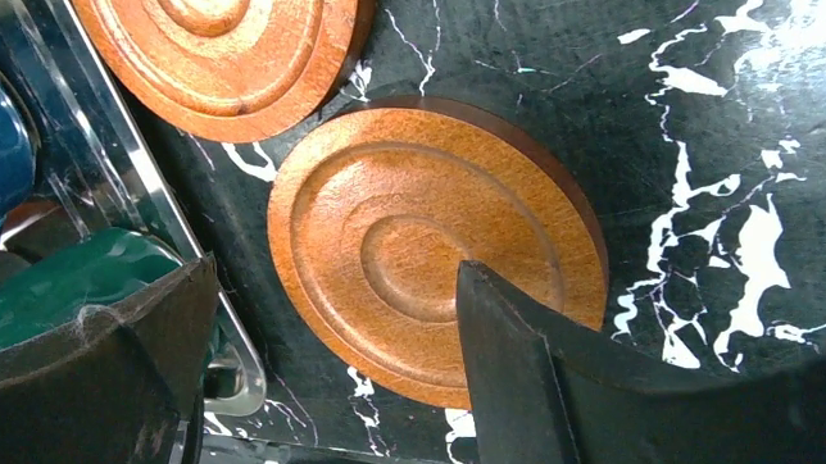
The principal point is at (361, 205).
(1) If the camera's axes are x right, y down, z forward, what are the coordinates of the teal cup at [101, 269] relative to the camera, in cm?
Solution: (-10.3, 2.6, 22.0)
